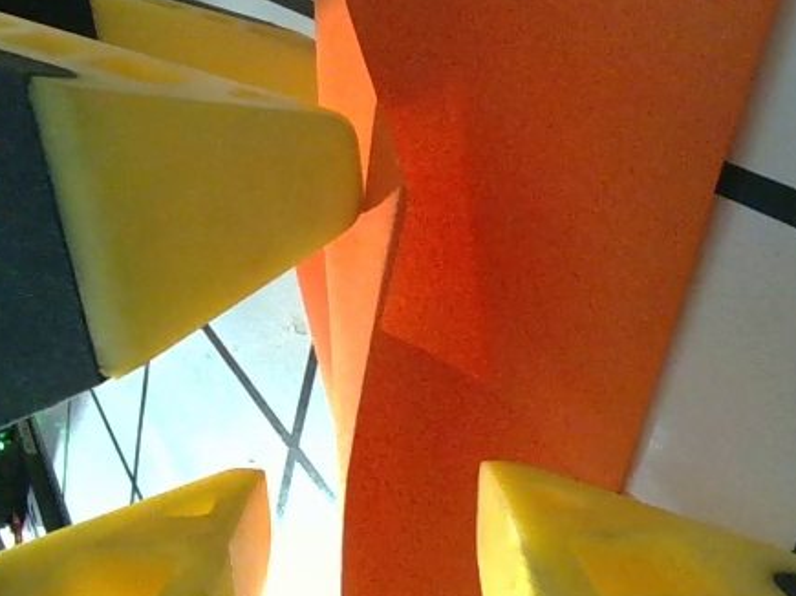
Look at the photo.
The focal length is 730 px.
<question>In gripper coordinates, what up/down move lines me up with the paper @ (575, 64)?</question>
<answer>Up: 4.9 cm</answer>
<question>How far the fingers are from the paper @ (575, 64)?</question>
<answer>Roughly 6.6 cm</answer>
